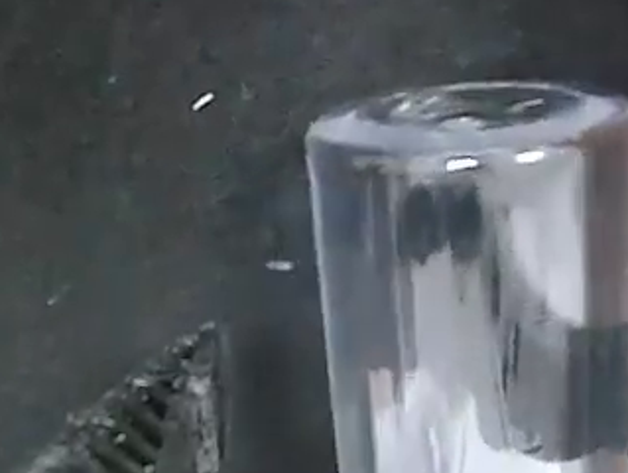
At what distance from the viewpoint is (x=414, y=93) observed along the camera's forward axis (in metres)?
0.134

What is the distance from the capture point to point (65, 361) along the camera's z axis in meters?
0.144

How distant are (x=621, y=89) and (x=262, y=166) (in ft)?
0.185

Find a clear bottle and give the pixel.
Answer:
(477, 367)

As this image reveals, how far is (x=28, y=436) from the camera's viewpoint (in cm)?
14.7

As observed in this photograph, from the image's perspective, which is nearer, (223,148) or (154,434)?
(154,434)

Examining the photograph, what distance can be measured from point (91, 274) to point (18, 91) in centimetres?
3.0

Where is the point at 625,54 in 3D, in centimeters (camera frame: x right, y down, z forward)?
(4.7, -2.8, 13.6)

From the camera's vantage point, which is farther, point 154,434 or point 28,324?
point 28,324

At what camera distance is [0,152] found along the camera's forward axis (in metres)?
0.133

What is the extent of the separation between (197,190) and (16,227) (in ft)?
0.092

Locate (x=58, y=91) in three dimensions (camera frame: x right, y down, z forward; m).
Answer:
(-0.037, -0.021, 0.131)

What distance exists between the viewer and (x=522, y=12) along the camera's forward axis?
0.133 metres

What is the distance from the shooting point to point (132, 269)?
14.0 centimetres

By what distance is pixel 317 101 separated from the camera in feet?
0.442

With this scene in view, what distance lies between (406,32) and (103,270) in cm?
5.9

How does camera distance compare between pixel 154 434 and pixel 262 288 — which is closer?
pixel 154 434

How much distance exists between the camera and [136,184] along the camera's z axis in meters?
0.136
